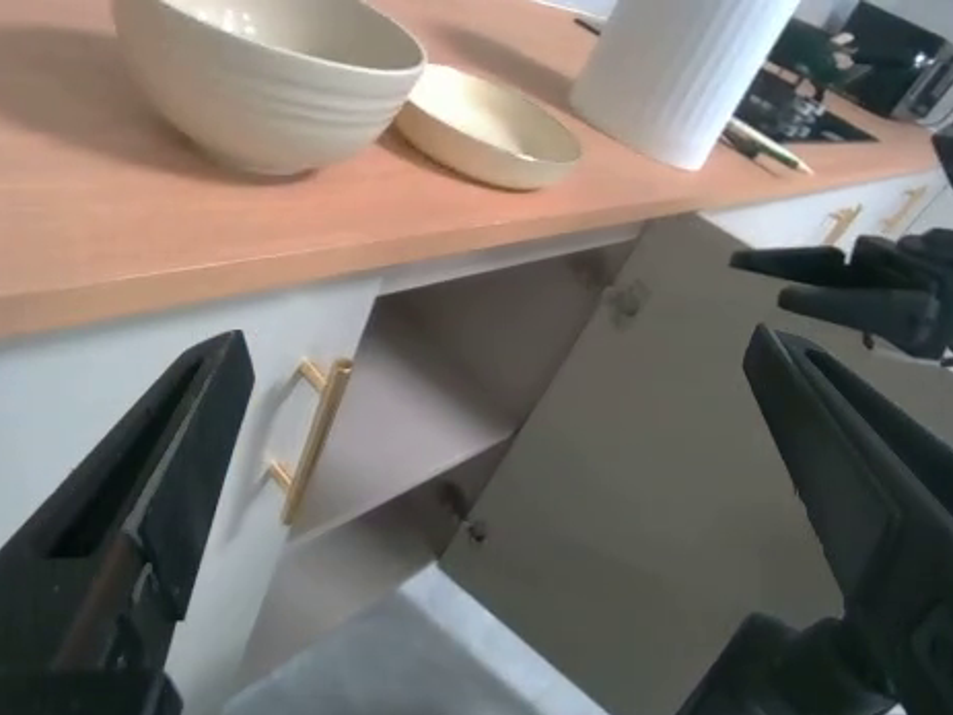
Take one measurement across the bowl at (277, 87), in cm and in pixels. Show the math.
Actual size ~ 11.4 cm
Edge pixels: (143, 87), (412, 87)
Apparent size = 412 - 143 = 269 px
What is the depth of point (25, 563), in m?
0.074
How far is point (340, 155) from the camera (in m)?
0.311
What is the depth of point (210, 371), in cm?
10.7
